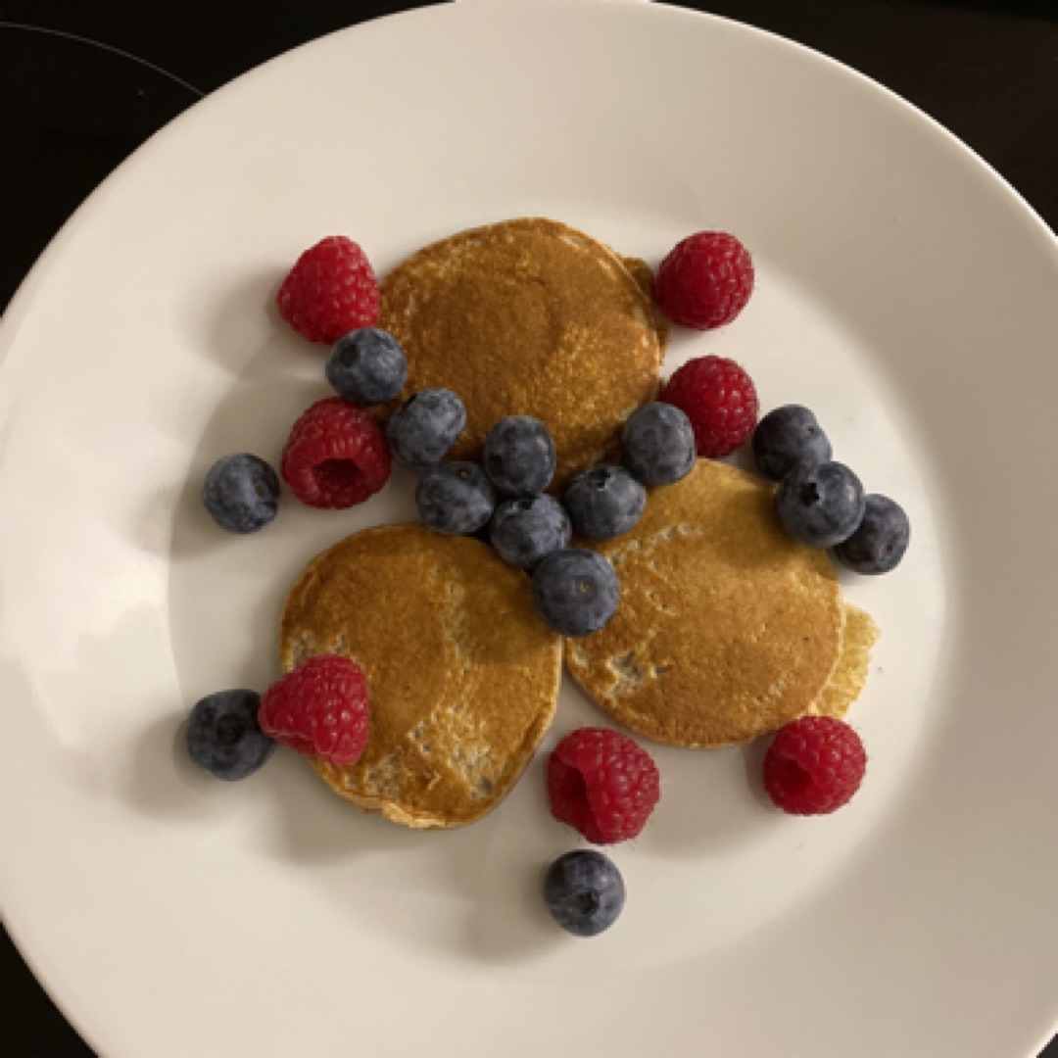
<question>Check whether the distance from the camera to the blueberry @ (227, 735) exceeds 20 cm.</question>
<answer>Yep.</answer>
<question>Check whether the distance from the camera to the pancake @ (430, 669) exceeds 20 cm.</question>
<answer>Yep.</answer>
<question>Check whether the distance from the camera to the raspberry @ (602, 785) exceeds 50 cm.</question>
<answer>Nope.</answer>
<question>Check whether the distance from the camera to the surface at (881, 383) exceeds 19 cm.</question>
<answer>Yep.</answer>
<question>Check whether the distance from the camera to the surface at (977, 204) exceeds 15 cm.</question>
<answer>Yep.</answer>
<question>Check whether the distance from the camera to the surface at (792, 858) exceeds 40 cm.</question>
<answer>Nope.</answer>
